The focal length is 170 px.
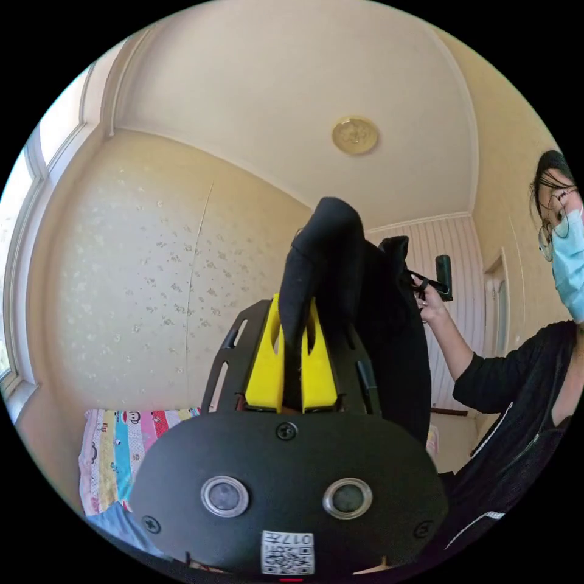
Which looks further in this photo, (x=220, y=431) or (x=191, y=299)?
(x=191, y=299)

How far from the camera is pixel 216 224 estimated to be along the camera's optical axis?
141.5cm

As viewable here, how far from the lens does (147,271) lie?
1.03 m

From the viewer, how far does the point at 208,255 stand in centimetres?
138.3

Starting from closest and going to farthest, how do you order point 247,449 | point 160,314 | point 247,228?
1. point 247,449
2. point 160,314
3. point 247,228

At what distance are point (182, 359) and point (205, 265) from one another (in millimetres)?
835

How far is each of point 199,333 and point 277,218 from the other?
4.987ft

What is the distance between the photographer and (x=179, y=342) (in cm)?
120.5

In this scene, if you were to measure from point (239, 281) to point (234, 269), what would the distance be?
0.13m

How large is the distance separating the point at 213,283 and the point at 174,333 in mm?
541

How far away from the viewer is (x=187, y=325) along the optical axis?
125.5 cm

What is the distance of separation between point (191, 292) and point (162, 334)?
1.396 feet

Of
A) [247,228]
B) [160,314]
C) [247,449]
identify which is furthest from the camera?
[247,228]

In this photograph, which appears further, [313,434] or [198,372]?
[198,372]

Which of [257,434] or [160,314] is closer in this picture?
[257,434]

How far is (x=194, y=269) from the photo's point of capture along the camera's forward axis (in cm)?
130.0

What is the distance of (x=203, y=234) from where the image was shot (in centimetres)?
133.6

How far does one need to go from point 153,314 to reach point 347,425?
1515mm

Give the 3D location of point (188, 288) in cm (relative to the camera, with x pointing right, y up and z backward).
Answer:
(-87.7, 7.5, -126.9)

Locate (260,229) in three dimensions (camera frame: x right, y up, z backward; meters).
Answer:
(-0.372, 0.741, -1.751)

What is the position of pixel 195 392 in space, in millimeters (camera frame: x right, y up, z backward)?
(-892, -850, -1262)

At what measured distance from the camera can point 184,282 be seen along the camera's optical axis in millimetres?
1239

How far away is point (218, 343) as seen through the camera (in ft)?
4.74
